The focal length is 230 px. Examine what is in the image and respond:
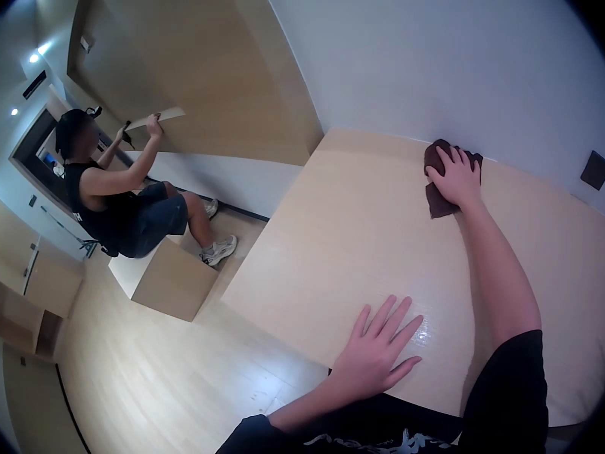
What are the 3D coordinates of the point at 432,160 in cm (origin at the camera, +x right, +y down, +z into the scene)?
(26.0, -13.0, 39.7)

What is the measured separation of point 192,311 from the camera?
1204 mm

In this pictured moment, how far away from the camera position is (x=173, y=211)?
39.06 inches

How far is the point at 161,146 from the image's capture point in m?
1.053

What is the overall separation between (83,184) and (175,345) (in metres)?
1.007

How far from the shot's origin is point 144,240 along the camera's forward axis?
92.1 cm

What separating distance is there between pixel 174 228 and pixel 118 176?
15.87 inches

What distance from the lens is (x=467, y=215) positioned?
0.299 metres

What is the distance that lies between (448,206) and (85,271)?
291.8 cm

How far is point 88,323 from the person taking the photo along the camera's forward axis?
1172mm

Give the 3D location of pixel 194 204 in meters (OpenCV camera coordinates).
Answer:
(-0.531, -0.113, 1.055)

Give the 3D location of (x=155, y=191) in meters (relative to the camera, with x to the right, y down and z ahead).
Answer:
(-0.848, -0.208, 1.142)

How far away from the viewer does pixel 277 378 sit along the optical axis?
0.926 meters

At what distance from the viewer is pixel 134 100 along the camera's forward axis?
3.619 feet

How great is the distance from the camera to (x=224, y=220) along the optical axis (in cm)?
157.3

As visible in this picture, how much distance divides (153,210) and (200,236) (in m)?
0.289
